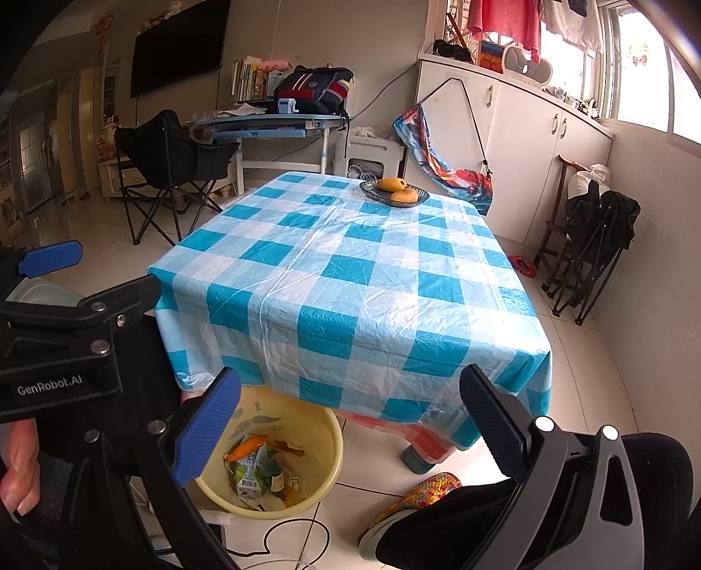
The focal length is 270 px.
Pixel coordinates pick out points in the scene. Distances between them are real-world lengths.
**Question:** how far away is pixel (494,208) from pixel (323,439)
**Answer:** 141.9 cm

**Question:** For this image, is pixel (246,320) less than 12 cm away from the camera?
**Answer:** no

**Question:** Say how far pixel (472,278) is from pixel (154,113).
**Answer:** 275.4 cm

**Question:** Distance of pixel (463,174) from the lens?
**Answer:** 118.8 cm

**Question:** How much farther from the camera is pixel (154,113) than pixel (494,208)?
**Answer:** 20.6 cm

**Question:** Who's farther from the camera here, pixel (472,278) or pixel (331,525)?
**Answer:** pixel (331,525)

